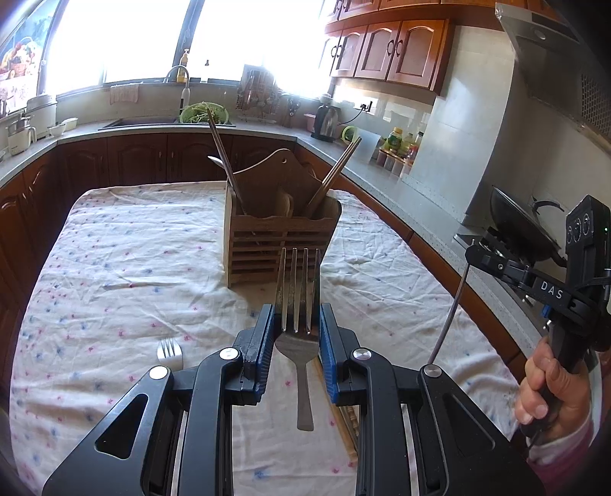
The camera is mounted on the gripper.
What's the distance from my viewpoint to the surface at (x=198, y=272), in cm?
33.3 centimetres

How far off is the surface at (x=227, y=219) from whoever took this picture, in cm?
28.2 centimetres

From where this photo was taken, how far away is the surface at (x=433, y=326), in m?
0.348 metres

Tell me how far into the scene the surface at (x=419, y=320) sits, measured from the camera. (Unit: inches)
14.0 inches

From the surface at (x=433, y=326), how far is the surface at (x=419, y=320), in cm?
3.1 centimetres

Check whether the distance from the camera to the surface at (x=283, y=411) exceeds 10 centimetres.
yes

